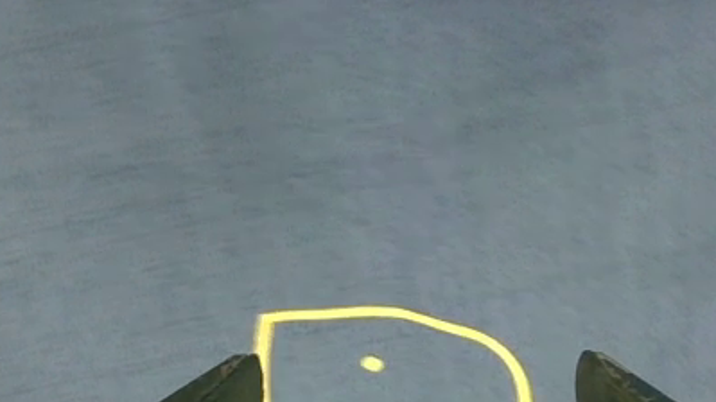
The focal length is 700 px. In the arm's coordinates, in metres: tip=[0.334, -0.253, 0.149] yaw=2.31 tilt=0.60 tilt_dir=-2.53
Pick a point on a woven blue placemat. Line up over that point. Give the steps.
Woven blue placemat: pixel (404, 65)
Going straight down, the gripper lands at: (393, 240)
Offset right in the image ≈ 0.005 m
Offset up in the image ≈ 0.065 m
Image right, in the arm's axes = (cos(yaw), sin(yaw)) = (cos(2.31), sin(2.31)) = (-0.674, 0.739)
Image up, in the arm's axes = (-sin(yaw), cos(yaw)) = (-0.739, -0.674)
Move = offset right · image right + offset up · image up = 0.005 · (-0.674, 0.739) + 0.065 · (-0.739, -0.674) = (-0.051, -0.040) m
Target = tip + move = (0.334, -0.253) + (-0.051, -0.040) = (0.283, -0.293) m
Length of the move = √((-0.051)² + (-0.040)²) = 0.065 m
Lined up before the move (within 0.02 m)? 0.065 ≥ 0.02, so no
